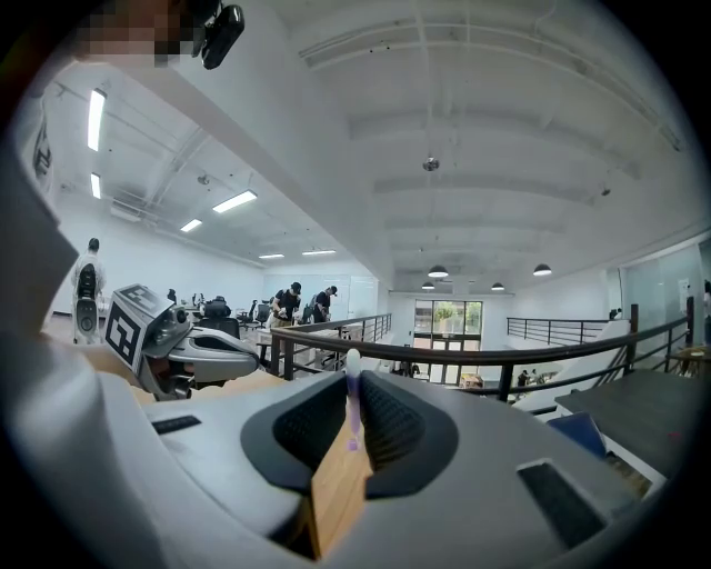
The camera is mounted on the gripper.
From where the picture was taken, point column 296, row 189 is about 1397 millimetres away.
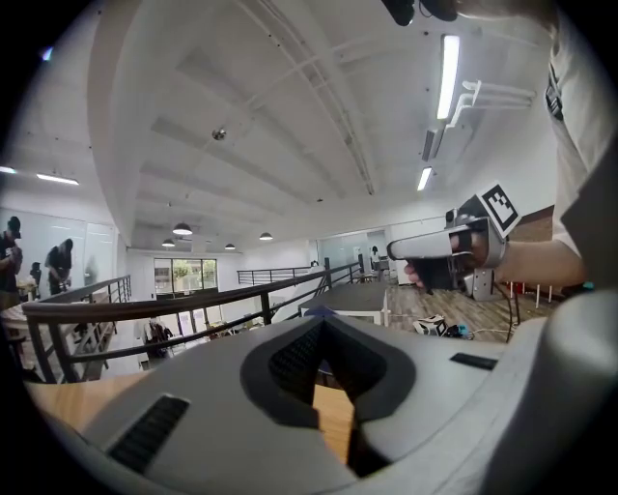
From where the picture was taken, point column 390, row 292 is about 4360 millimetres away.
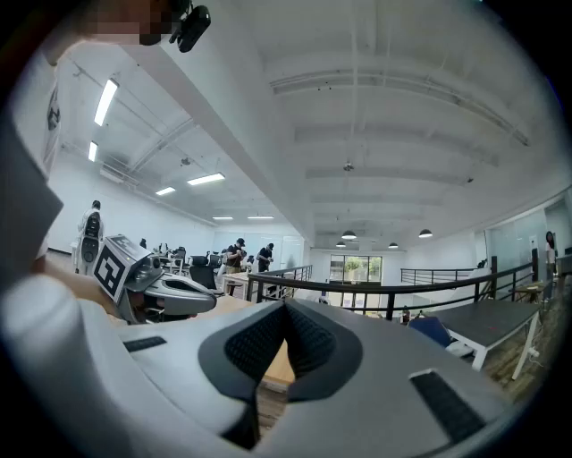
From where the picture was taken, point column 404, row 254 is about 6434 millimetres away.
